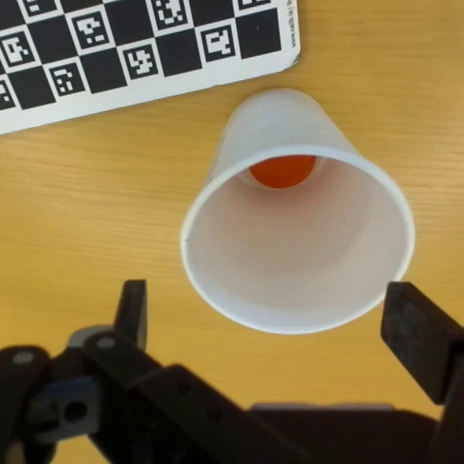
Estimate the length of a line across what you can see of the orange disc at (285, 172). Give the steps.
Real size ≈ 3.5 cm
Edge pixels: (253, 176), (313, 169)
Apparent size = √((313 - 253)² + (176 - 169)²) = 60 px
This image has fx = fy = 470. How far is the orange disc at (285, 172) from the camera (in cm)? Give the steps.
Distance from the camera = focal length × real size / apparent size = 470 × 3.5 / 60 = 27.4 cm
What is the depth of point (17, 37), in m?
0.235
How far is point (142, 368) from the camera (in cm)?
10.6
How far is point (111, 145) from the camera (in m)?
0.285
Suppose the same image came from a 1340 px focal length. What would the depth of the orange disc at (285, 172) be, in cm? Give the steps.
Distance from the camera = focal length × real size / apparent size = 1340 × 3.5 / 60 = 78.2 cm
